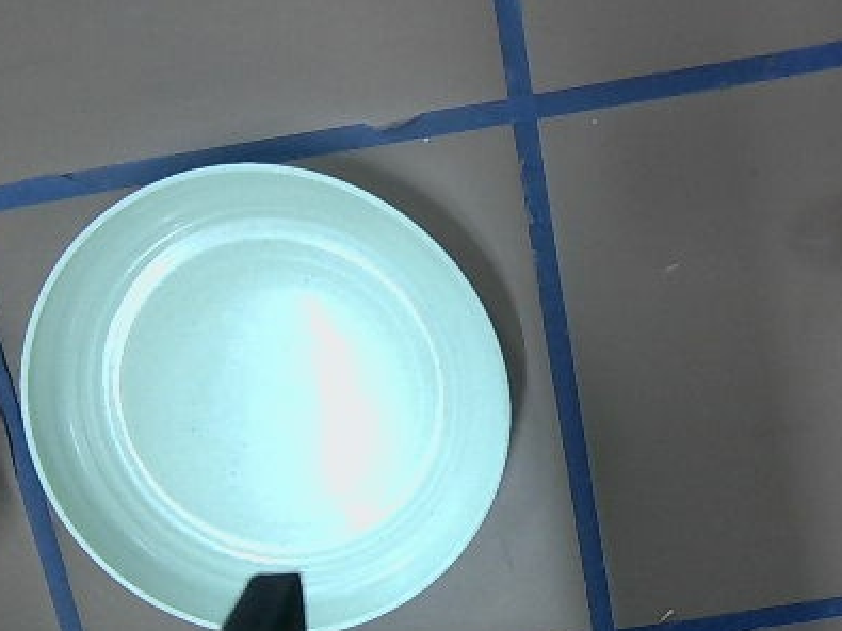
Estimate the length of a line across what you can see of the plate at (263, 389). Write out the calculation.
Physical span ~ 19.9 cm
Edges: (21, 386), (509, 408)
Apparent span = sqrt((509 - 21)**2 + (408 - 386)**2) = 488 px
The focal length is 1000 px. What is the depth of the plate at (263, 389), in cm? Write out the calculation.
Distance from the camera = focal length * physical span / apparent span = 1000 * 19.9 / 488 = 40.8 cm
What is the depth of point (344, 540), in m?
0.43
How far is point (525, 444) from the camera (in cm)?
43.1
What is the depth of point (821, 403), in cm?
42.6
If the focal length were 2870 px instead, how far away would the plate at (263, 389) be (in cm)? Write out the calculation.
Distance from the camera = focal length * physical span / apparent span = 2870 * 19.9 / 488 = 117.0 cm
